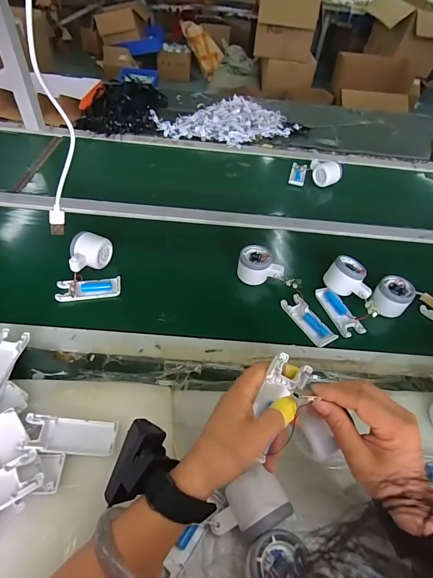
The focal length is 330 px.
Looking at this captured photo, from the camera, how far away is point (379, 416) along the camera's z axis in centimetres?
27.8

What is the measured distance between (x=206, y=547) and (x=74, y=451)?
0.587 feet

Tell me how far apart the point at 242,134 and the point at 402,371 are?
785 mm

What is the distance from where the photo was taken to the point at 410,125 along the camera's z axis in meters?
1.147

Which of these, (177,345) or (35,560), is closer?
(35,560)

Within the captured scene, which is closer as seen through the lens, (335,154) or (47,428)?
(47,428)

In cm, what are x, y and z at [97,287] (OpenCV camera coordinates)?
(-20.8, -0.2, 57.2)

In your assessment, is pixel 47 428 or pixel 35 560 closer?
pixel 35 560

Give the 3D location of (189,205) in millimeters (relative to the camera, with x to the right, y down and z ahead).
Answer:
(-67, -206, 805)

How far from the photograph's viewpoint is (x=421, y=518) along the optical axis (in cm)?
26.8

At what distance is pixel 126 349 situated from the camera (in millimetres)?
499

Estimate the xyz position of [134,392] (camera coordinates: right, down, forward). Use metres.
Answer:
(-0.112, 0.142, 0.451)

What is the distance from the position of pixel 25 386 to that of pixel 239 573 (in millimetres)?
336

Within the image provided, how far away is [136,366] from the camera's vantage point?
0.479 meters

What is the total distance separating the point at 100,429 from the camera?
1.307 feet

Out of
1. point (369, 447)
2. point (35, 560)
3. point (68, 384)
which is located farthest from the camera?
point (68, 384)

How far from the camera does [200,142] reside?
971 millimetres

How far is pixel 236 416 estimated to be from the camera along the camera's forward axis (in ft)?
0.975

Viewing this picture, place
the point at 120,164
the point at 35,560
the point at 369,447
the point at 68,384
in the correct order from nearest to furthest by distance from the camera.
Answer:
the point at 369,447 < the point at 35,560 < the point at 68,384 < the point at 120,164

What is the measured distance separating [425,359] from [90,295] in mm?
563

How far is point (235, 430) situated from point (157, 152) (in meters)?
0.820

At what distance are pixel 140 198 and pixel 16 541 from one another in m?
0.646

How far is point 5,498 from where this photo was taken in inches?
13.12
